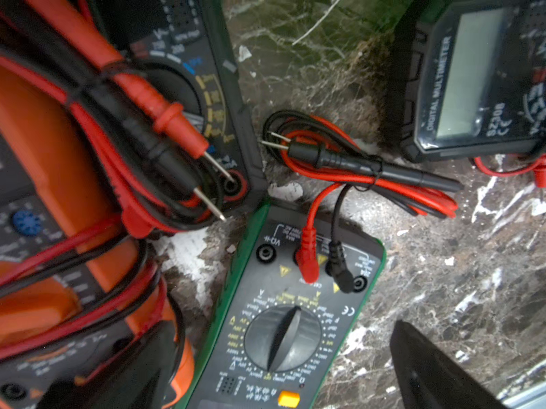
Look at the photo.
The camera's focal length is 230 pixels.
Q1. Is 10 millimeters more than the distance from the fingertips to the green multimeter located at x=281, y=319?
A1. No

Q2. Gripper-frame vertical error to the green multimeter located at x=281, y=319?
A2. Down: 22 millimeters

